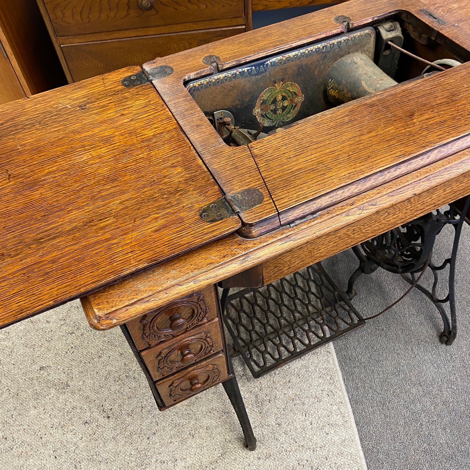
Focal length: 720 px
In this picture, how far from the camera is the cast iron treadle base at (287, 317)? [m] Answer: 1.66 metres
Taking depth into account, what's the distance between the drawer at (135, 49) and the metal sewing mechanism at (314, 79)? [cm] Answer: 57 centimetres
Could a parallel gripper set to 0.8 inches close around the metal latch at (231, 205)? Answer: no
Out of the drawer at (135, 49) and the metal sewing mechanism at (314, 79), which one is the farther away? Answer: the drawer
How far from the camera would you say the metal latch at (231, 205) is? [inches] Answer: 42 inches
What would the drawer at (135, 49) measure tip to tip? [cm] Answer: 43 centimetres
